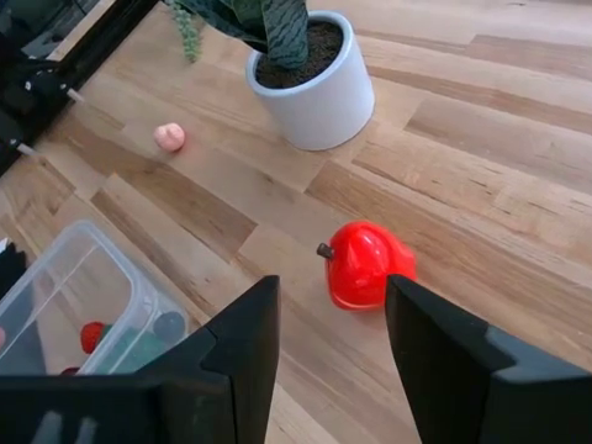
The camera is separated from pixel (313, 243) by 32.7 cm.
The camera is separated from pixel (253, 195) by 37.6 cm.
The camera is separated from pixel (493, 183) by 28.8 cm.
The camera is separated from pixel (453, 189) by 29.8 cm.
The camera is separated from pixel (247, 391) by 6.8 cm.
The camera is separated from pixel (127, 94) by 56.0 cm.
